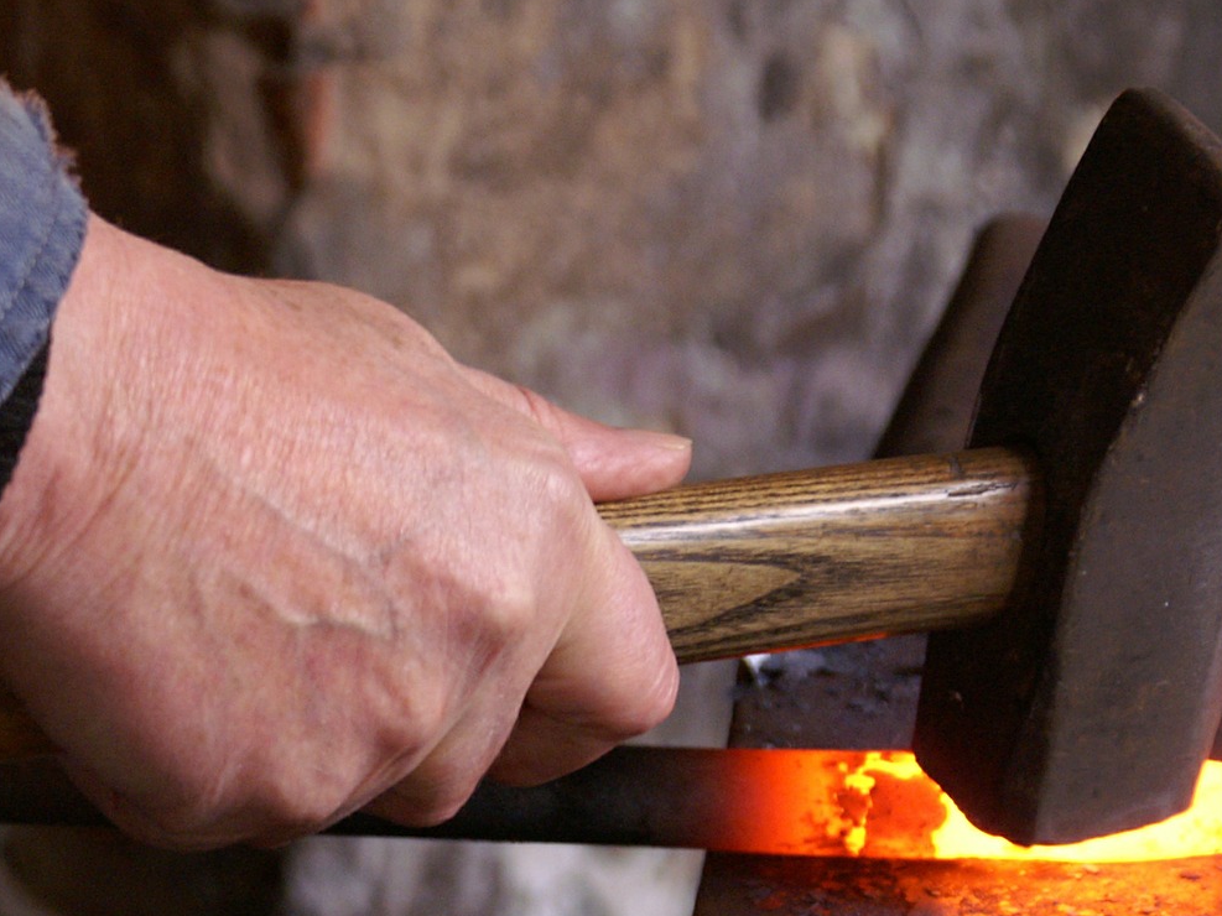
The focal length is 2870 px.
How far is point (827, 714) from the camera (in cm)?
51.0
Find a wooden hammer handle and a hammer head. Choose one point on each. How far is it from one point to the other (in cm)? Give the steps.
Wooden hammer handle: at (675, 535), depth: about 43.6 cm
Hammer head: at (1122, 489), depth: about 43.2 cm
Difference in the image plane: about 6.7 cm
Depth difference = 43.6 - 43.2 = 0.4 cm
Total distance = sqrt(difference in the image plane^2 + depth difference^2) = sqrt(6.7^2 + 0.4^2) = 6.7 cm
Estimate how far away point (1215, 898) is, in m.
0.46
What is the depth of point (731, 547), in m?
0.44
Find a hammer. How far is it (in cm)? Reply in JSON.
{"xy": [842, 553], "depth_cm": 44.0}
